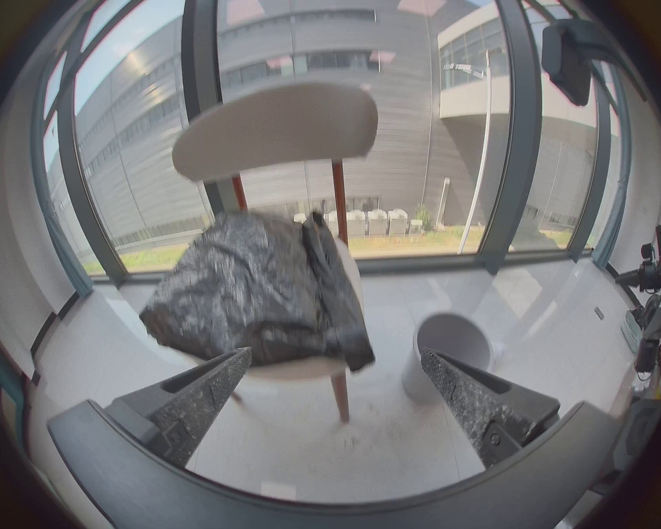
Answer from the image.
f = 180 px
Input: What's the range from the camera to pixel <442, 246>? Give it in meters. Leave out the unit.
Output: 0.976
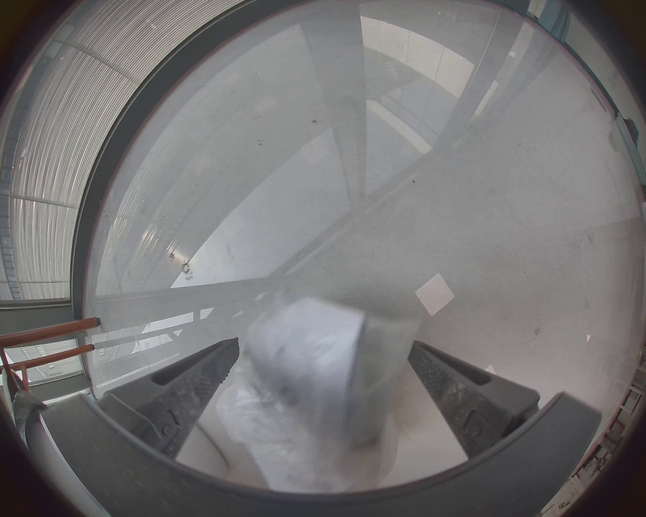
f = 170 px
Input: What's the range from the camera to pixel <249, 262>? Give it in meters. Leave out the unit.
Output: 0.138
